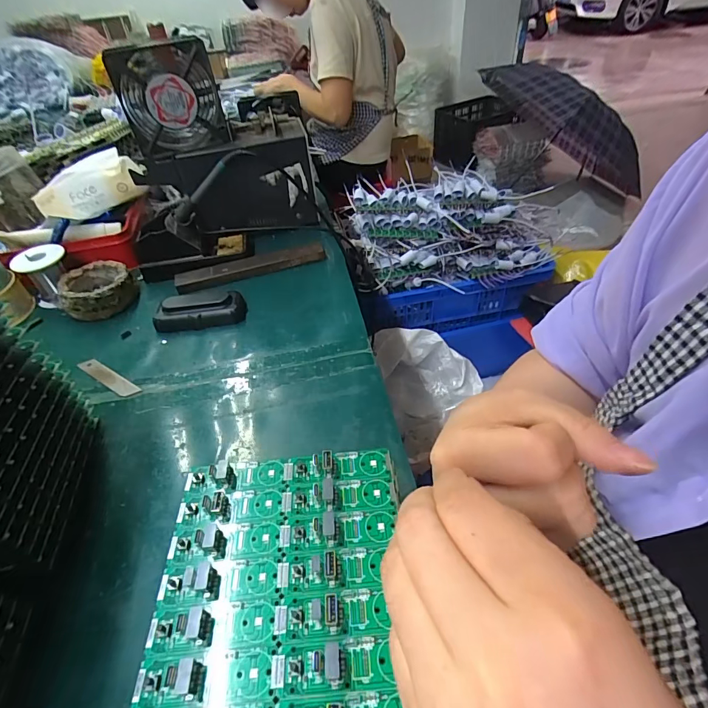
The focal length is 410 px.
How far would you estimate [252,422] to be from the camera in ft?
1.302

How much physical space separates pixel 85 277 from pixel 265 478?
45.9 cm

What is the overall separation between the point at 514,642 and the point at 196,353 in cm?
44.2

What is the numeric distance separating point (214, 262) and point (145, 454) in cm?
29.5

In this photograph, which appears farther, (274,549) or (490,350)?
(490,350)

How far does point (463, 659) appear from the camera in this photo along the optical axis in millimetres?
100

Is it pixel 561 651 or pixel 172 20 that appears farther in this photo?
pixel 172 20

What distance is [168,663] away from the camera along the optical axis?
0.203 meters

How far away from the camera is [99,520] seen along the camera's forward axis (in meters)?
0.338

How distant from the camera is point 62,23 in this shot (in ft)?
5.634

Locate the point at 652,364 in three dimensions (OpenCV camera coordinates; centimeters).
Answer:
(16.2, 0.6, 22.2)

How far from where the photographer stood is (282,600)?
0.723 feet

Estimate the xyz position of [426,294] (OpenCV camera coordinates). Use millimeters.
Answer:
(194, -160, 1096)

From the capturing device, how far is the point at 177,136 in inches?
21.28

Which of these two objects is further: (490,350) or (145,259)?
(490,350)

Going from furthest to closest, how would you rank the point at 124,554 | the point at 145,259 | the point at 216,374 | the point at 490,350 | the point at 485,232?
the point at 490,350
the point at 485,232
the point at 145,259
the point at 216,374
the point at 124,554

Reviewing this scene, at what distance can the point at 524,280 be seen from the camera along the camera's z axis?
112.9 centimetres

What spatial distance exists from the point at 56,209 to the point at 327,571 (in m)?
0.633

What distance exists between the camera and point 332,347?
1.509 ft

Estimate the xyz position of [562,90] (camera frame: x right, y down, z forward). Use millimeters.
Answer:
(867, -1094, 1706)

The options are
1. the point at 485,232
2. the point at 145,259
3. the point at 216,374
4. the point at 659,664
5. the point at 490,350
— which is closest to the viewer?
the point at 659,664

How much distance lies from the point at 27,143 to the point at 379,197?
910 millimetres

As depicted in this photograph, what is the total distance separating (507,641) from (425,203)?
1114 millimetres
